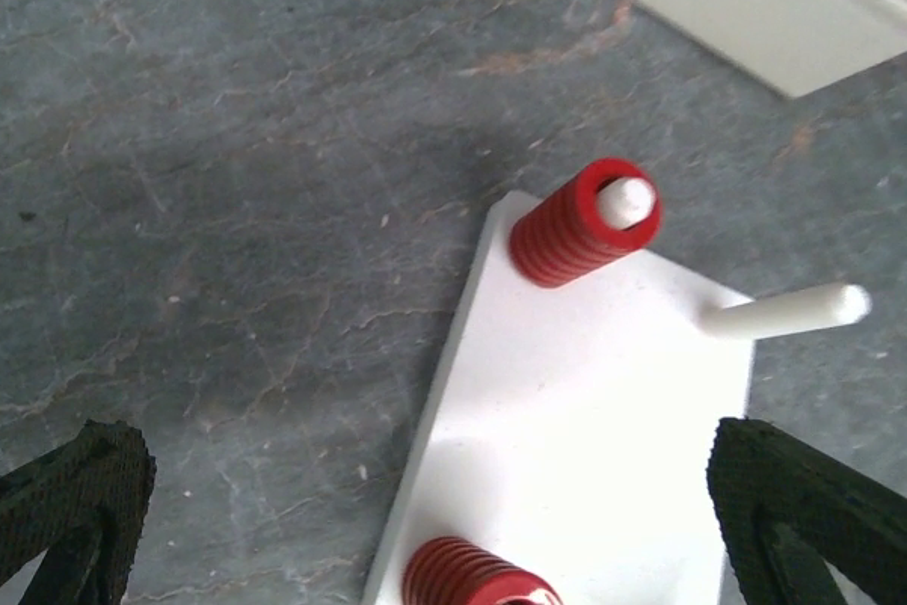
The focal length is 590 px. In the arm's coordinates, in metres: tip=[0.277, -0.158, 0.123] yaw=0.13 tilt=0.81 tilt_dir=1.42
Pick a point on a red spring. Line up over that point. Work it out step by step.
Red spring: pixel (456, 587)
Where the gripper would land: (345, 476)
Error right in the image: about 0.023 m
Error up in the image: about -0.027 m
Image right, in the arm's axes = (cos(yaw), sin(yaw)) = (cos(0.13), sin(0.13)) = (0.992, 0.130)
Image up, in the arm's axes = (-sin(yaw), cos(yaw)) = (-0.130, 0.992)
Move = error right * image right + error up * image up = 0.023 * (0.992, 0.130) + (-0.027) * (-0.130, 0.992) = (0.026, -0.024) m
Goal = tip + move = (0.277, -0.158) + (0.026, -0.024) = (0.303, -0.182) m
Length of the move = sqrt(0.026^2 + (-0.024)^2) = 0.035 m
Lined up already (within 0.02 m)? 0.035 >= 0.02, so no
